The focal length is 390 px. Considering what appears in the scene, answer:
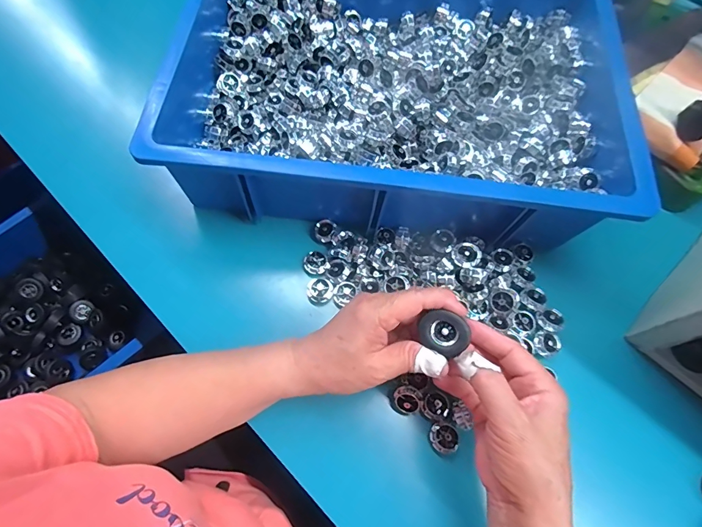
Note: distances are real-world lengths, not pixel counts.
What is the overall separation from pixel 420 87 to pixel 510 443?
34.7cm

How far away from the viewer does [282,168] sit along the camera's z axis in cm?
33.4

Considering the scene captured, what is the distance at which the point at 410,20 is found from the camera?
0.50m

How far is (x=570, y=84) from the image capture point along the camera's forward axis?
0.44 meters

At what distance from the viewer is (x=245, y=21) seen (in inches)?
18.26

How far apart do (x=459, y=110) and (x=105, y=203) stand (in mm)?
434

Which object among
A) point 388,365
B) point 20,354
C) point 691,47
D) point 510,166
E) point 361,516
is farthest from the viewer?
point 20,354

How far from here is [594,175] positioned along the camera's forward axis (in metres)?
0.39

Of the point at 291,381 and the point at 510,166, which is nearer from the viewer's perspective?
the point at 291,381

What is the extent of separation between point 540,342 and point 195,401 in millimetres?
315

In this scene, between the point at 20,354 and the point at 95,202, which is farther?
the point at 20,354

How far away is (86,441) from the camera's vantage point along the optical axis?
0.891 feet

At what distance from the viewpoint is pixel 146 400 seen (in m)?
0.30

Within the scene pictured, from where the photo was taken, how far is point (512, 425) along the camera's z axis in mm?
260

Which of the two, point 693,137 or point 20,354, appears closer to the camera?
point 693,137

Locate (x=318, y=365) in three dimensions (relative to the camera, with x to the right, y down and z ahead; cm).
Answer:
(-2.6, 7.9, 30.4)

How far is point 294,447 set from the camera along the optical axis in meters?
0.35

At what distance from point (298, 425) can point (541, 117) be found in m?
0.41

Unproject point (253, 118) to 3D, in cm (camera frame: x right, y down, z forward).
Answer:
(-11.0, -16.3, 43.3)

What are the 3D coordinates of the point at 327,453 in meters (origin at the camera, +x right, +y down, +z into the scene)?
(-0.022, 0.173, 0.357)

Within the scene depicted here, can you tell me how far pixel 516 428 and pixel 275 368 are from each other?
0.17 meters

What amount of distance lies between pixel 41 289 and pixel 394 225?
0.57 meters

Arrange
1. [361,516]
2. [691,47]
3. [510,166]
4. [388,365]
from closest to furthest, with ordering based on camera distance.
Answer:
[388,365] → [361,516] → [510,166] → [691,47]
